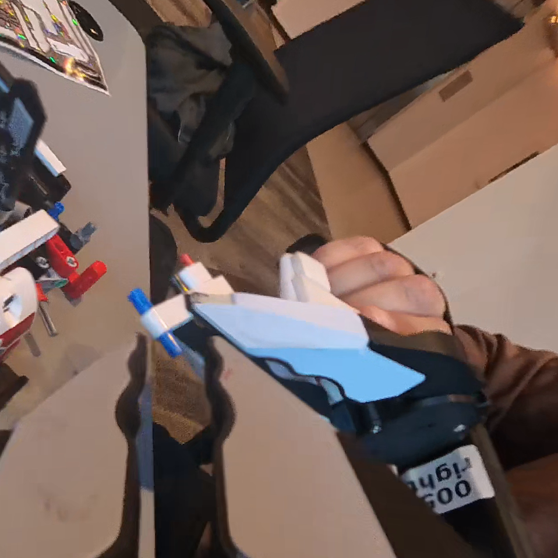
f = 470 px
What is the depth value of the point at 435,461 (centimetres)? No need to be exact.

24

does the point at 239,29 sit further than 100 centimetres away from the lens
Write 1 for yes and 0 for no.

0

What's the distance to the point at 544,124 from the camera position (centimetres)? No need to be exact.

560

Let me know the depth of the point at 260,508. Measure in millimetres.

72

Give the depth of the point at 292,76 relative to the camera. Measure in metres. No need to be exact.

1.16

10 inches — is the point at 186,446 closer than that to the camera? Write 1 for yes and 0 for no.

0

